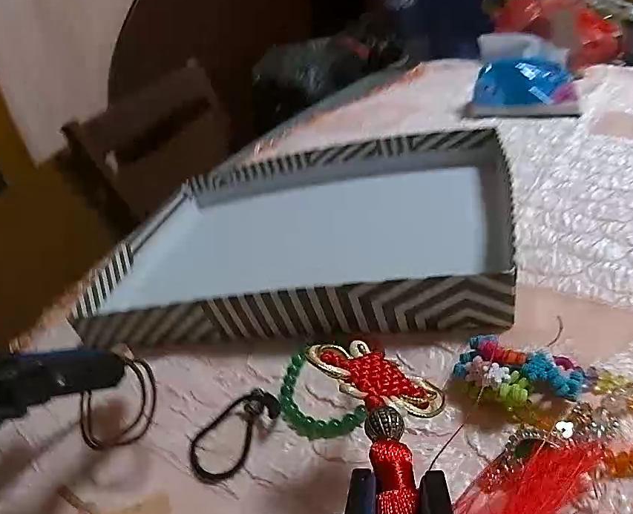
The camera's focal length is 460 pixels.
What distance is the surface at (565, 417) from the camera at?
Roughly 16.1 cm.
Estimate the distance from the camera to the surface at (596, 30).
The camera is 61.3 cm from the surface at (596, 30).
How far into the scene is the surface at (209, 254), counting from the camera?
About 40.8 cm.
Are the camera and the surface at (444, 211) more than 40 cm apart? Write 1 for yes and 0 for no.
0
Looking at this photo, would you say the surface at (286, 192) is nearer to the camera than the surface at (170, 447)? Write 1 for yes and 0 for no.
0
